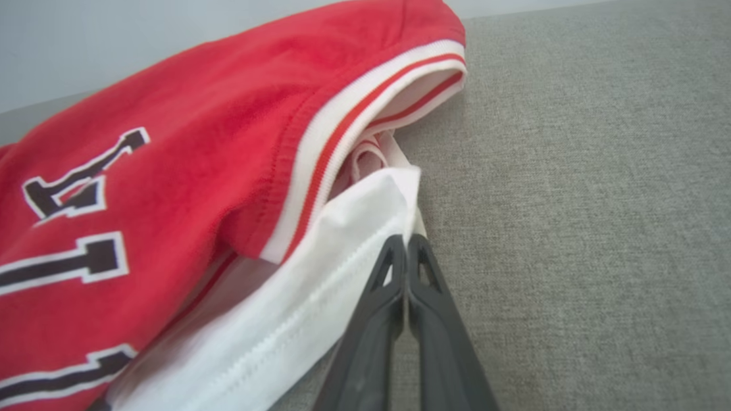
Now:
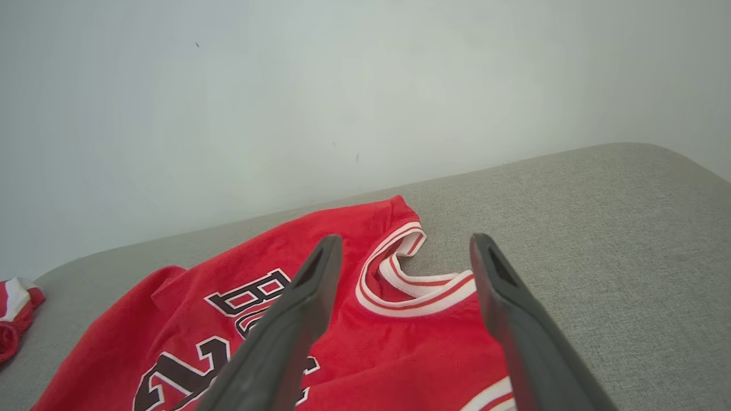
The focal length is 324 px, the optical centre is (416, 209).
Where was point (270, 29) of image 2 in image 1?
out of view
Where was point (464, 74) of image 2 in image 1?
out of view
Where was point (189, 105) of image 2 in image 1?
out of view
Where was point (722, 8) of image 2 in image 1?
out of view
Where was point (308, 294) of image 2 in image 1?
on the gripper
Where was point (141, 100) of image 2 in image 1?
out of view
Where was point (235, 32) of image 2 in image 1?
out of view
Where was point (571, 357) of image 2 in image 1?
on the gripper
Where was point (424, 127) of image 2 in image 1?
out of view
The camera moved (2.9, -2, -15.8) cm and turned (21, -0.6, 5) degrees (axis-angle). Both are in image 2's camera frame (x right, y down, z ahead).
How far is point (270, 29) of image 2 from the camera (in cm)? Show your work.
Match in image 1: out of view, so can't triangulate
Estimated depth ≈ 46.3 cm
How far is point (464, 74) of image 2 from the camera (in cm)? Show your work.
Match in image 1: out of view, so can't triangulate
Estimated depth ≈ 49.5 cm
